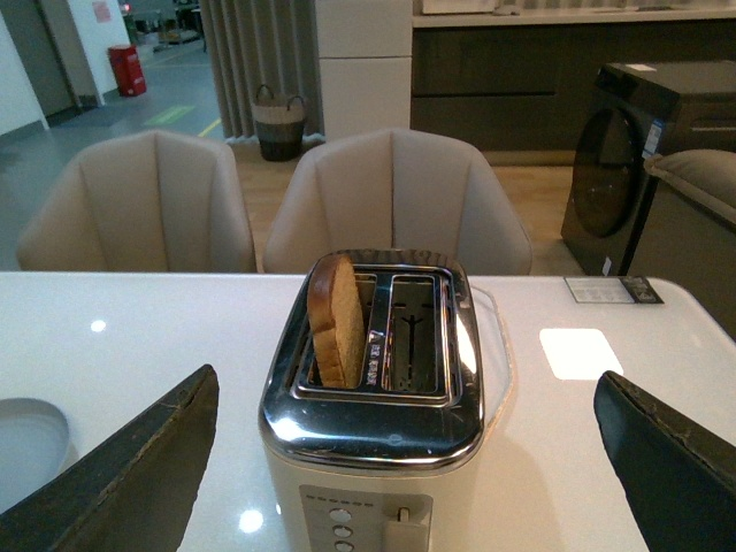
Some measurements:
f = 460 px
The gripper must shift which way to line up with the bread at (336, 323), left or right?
Left
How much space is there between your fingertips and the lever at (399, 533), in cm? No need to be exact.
22 cm
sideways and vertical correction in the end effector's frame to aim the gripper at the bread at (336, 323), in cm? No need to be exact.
Left 3 cm and down 12 cm
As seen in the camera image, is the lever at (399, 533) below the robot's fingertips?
Yes
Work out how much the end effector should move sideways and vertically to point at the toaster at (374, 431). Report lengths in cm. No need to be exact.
Left 0 cm and down 15 cm
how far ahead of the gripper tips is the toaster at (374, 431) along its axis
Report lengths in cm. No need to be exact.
12 cm
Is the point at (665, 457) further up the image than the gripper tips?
No
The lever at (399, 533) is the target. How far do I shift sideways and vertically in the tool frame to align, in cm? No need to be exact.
Right 1 cm and down 21 cm
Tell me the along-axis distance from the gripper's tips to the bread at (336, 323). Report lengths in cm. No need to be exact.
20 cm
